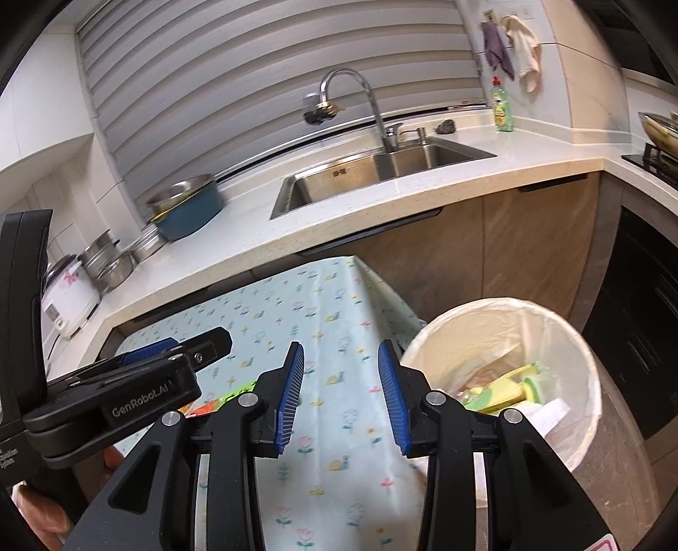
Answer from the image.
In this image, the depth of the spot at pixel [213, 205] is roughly 79.6 cm.
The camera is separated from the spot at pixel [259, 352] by 34.5 cm.
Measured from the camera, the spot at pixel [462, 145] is 64.6 cm away.
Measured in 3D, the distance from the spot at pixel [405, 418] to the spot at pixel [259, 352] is 31.2 cm.
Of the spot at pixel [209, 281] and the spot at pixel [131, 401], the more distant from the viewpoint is the spot at pixel [209, 281].
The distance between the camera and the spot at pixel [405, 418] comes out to 6.8 cm.
